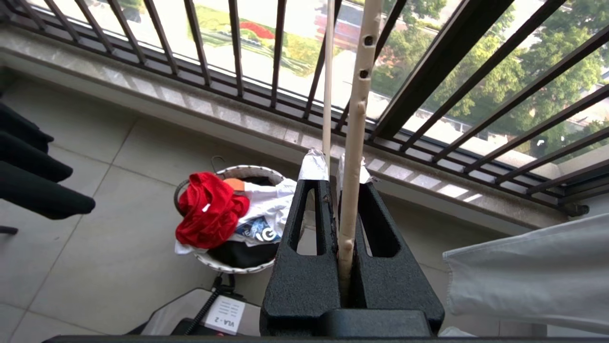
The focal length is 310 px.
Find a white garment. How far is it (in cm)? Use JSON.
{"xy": [529, 277], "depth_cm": 66.7}
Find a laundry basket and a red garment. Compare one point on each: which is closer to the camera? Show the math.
Laundry basket: pixel (240, 172), depth ~ 105.7 cm
Red garment: pixel (206, 227), depth ~ 88.7 cm
Compare the depths: 88.7 < 105.7
Closer to the camera: red garment
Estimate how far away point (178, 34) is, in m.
0.989
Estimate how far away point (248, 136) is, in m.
1.214
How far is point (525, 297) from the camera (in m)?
0.647
